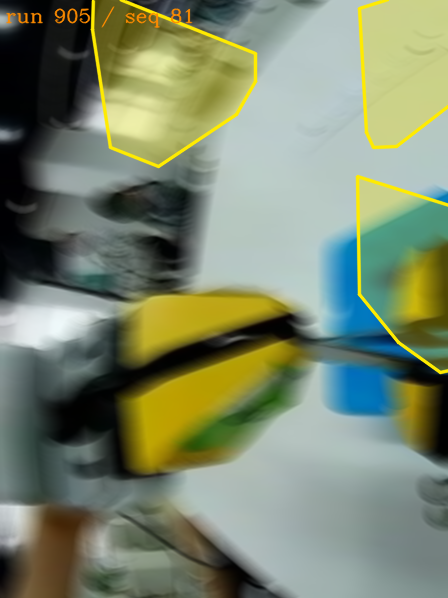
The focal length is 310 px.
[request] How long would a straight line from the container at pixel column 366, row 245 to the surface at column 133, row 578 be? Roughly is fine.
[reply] About 3.5 m
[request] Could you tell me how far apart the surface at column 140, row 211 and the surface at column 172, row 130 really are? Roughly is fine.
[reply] About 1.4 m
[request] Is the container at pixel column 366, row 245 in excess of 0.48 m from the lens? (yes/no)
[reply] No
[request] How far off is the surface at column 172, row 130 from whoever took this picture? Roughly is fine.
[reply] About 2.9 m
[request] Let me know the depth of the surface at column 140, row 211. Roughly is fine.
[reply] About 2.1 m
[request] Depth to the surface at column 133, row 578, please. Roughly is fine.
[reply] About 2.0 m
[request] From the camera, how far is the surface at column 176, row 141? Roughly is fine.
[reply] About 3.0 m
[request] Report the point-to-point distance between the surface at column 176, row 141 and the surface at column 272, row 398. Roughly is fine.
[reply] About 3.5 m
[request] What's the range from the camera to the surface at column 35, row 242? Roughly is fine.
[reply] About 1.5 m
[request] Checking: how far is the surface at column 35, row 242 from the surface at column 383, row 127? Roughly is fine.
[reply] About 1.8 m
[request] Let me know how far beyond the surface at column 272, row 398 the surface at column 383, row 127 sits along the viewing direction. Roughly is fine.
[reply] About 0.2 m
